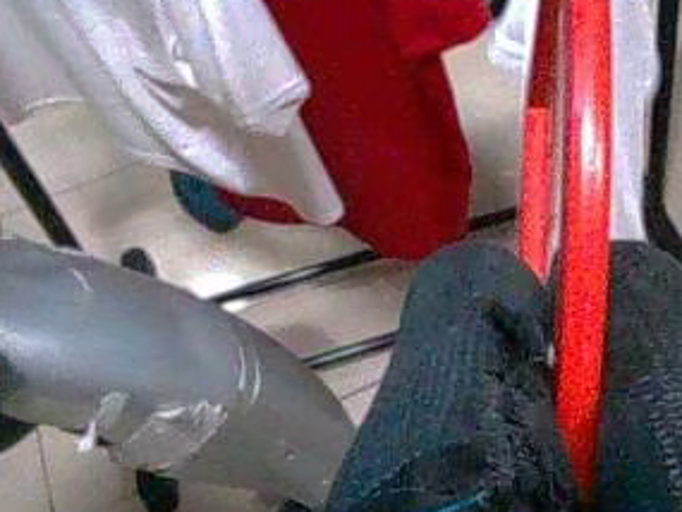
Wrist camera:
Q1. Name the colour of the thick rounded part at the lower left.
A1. It is grey.

Q2. Length of the straight line joining the surface at (266, 29) and the red bar @ (577, 257)?
A2. 76.9 centimeters

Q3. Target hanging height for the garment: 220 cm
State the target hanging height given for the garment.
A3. The target hanging height is 220 cm.

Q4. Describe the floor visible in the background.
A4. The floor is covered in pale tiles.

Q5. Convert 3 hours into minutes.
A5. 3 hours is 180 minutes.

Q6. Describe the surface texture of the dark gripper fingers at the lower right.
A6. They have a ribbed, rough-looking texture.

